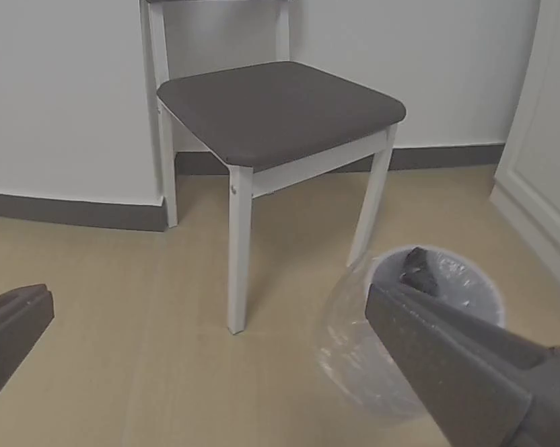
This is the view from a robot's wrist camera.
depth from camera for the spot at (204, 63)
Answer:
Maybe 90.3 cm.
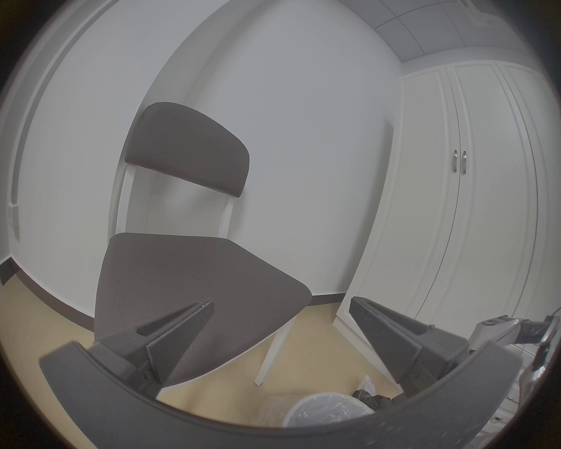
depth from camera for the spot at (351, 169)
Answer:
Maybe 88.0 cm.
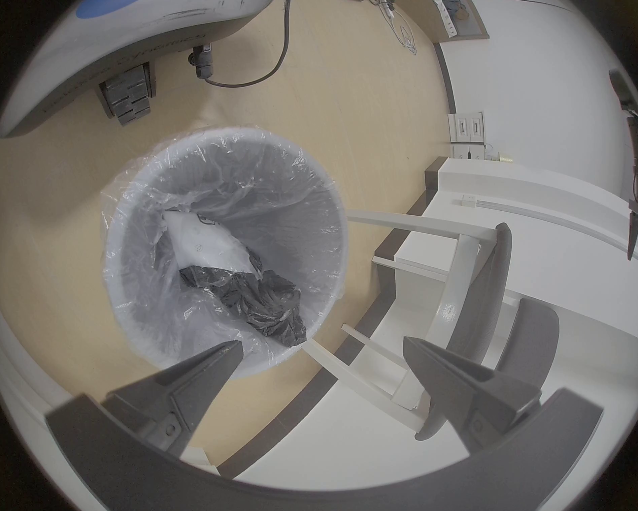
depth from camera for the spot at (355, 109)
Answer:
Maybe 48.4 cm.
